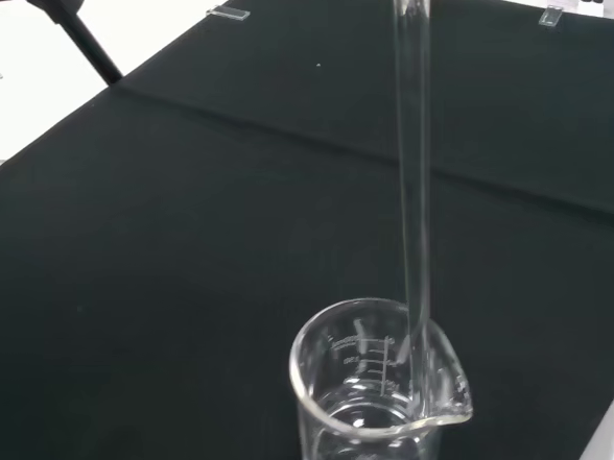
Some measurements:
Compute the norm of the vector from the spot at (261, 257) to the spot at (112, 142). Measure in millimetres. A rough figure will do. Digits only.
195
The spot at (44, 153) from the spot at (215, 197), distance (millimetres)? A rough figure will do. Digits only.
160
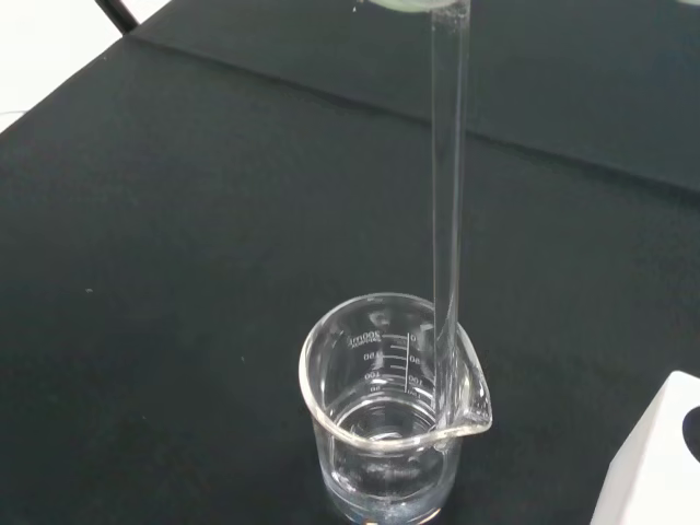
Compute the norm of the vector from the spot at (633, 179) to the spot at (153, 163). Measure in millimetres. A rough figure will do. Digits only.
328
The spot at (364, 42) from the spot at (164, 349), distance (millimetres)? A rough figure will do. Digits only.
323
